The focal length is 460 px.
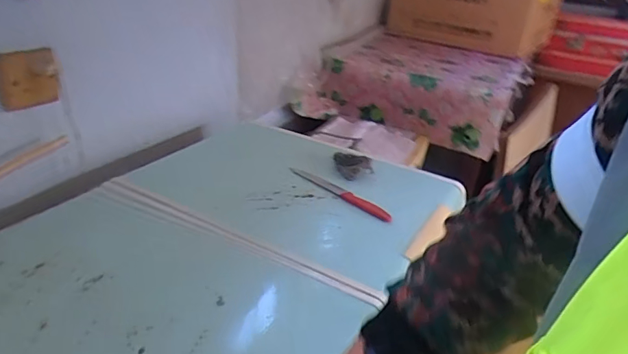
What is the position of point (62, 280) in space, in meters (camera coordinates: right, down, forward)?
(-0.315, 0.129, 0.576)

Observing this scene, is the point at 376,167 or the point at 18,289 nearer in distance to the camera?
the point at 18,289

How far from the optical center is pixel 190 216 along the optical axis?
0.717 m

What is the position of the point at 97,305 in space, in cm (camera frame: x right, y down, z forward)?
(-25.4, 15.1, 54.0)

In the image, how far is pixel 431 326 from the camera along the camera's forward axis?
1.072 feet

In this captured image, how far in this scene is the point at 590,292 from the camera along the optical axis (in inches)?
7.17

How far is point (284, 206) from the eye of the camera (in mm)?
773

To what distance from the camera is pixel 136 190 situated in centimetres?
77.6

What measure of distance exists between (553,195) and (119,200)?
0.650 m

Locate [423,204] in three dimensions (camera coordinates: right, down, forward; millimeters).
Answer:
(199, 50, 834)

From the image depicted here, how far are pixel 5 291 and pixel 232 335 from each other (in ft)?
0.920

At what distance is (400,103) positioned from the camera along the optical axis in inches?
59.52

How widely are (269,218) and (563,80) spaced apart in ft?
6.566

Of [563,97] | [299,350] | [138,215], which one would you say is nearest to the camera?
[299,350]

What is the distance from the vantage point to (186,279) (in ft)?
1.913

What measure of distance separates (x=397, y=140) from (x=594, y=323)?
130.8cm

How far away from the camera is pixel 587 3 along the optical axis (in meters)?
2.437

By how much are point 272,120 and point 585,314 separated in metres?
1.411

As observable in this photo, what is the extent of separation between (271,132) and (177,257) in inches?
18.33

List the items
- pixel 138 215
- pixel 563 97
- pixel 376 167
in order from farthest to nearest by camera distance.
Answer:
pixel 563 97
pixel 376 167
pixel 138 215

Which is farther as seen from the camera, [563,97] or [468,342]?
[563,97]

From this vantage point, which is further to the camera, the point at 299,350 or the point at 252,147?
the point at 252,147

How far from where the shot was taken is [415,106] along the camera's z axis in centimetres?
151.7
